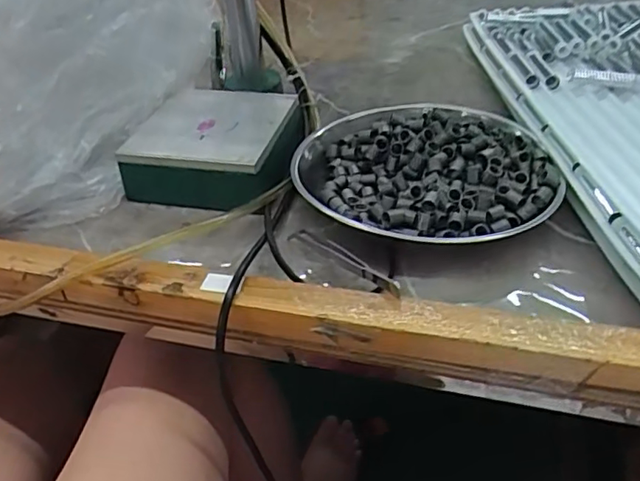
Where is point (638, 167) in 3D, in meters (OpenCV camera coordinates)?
(0.273, -0.062, 0.499)

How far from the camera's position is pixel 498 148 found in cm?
46.5

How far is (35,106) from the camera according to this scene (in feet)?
1.516

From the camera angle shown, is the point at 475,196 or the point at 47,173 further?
the point at 47,173

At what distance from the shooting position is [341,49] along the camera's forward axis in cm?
72.2

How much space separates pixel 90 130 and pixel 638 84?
1.606ft

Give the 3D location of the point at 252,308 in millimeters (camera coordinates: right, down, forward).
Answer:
(-42, 42, 364)

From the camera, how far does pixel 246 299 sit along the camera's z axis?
1.211ft

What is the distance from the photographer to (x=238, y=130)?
49.2 cm

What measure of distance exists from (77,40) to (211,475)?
1.228 ft

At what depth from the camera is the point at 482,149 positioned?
18.07 inches

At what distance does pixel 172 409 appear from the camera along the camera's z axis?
0.442 metres

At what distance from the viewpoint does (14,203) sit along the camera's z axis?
18.67 inches

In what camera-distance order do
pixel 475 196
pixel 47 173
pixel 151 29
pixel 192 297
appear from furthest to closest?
pixel 151 29 > pixel 47 173 > pixel 475 196 > pixel 192 297

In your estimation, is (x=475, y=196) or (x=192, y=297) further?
(x=475, y=196)

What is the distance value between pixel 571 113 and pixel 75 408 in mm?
605

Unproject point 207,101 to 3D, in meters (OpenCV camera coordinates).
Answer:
(-0.103, -0.128, 0.534)

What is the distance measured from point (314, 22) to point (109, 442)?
0.591 meters

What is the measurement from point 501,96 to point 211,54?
30.7 cm

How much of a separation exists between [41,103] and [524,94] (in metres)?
0.417

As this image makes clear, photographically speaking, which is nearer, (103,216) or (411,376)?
(411,376)

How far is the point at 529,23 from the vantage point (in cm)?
62.0

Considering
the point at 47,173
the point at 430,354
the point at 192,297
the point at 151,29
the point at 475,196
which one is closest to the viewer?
the point at 430,354
